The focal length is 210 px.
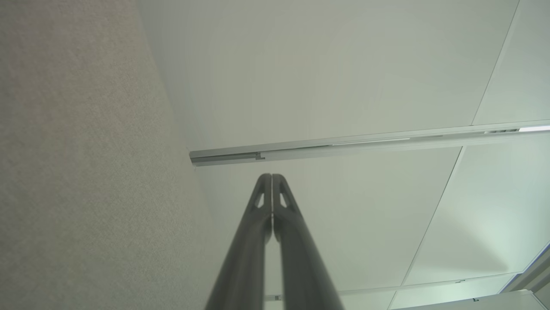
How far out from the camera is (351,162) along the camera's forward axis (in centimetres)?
78.9

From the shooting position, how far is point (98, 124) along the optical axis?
0.629 feet

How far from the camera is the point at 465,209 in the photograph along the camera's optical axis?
0.920m

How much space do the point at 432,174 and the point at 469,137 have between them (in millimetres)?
180

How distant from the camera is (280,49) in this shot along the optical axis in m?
0.567

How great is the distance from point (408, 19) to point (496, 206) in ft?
3.137

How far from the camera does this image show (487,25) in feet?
1.817

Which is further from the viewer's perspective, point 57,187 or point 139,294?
point 139,294

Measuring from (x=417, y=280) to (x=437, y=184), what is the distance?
71.1 centimetres

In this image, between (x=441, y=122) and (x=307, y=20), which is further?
(x=441, y=122)

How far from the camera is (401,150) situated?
29.86 inches

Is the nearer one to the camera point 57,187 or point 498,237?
point 57,187

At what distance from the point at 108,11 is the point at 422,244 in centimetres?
134.6

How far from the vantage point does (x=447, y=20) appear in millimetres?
548

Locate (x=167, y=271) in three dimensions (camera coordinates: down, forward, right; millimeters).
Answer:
(142, 281, -144)

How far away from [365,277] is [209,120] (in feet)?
3.909

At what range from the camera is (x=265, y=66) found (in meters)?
0.587

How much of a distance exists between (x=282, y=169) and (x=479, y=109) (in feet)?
2.310

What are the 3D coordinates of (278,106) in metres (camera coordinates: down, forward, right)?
(-0.181, 0.653, 0.010)

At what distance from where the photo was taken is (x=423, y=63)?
612mm

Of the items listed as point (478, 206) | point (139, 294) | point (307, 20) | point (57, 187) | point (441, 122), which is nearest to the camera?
point (57, 187)

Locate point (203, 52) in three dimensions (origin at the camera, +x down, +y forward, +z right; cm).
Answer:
(-29.9, 55.3, -18.8)

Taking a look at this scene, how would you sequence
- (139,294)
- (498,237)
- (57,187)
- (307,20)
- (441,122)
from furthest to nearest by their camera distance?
(498,237) → (441,122) → (307,20) → (139,294) → (57,187)
